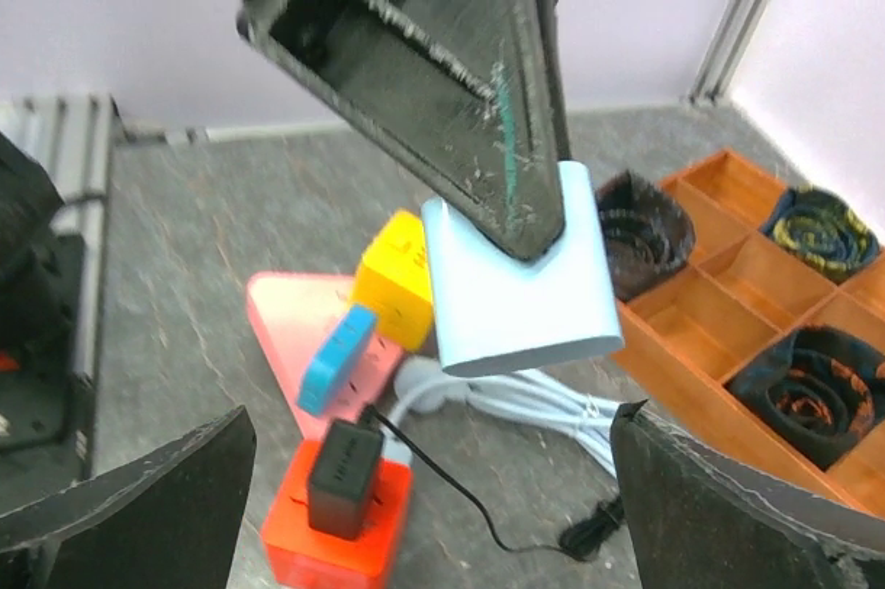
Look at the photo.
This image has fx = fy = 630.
A time-of-flight sensor at the camera times light round trips. Which gives the longer round trip: the yellow cube at (393, 293) or the plug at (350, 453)?
the yellow cube

If the picture were flipped upside down, would the yellow cube at (393, 293) be below the plug?
yes

If the yellow cube at (393, 293) were perfectly sharp in this shot, would any blur on the plug come from it being behind the focus or in front of the focus?
in front of the focus

